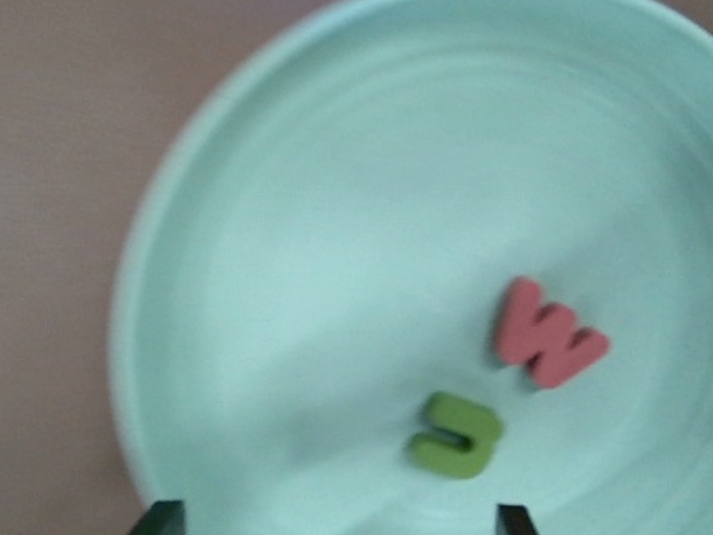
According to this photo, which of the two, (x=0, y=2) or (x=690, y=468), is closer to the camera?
(x=0, y=2)

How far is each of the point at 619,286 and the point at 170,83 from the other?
5.60 inches

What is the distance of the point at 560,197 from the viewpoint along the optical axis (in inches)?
7.24

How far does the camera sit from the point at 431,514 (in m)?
0.200

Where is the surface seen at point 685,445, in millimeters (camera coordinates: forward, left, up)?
(200, -107, -58)

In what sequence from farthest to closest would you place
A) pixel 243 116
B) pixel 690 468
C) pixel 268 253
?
pixel 690 468, pixel 268 253, pixel 243 116

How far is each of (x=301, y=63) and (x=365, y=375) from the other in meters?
0.089

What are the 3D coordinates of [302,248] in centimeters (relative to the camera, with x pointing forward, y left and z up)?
(18.0, 1.5, 0.5)

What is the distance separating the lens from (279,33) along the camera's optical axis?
17.7 cm

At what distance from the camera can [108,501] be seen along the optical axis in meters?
0.198

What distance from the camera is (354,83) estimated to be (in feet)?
0.551

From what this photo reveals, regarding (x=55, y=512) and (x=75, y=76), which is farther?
(x=55, y=512)

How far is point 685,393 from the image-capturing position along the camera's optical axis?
7.79 inches

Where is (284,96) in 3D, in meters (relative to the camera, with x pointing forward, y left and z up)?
(0.162, 0.018, 0.043)

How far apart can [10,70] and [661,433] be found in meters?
0.220

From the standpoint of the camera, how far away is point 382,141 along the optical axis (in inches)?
6.93

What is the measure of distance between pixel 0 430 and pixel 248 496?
3.01 inches

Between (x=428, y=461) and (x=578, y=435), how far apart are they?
5.0 cm

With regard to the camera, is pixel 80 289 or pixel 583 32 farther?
pixel 80 289

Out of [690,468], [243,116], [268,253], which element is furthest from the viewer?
[690,468]

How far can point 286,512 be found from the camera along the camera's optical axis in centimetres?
19.1

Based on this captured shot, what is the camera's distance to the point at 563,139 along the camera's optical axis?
18.0cm

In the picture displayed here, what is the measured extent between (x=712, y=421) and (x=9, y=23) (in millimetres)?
235
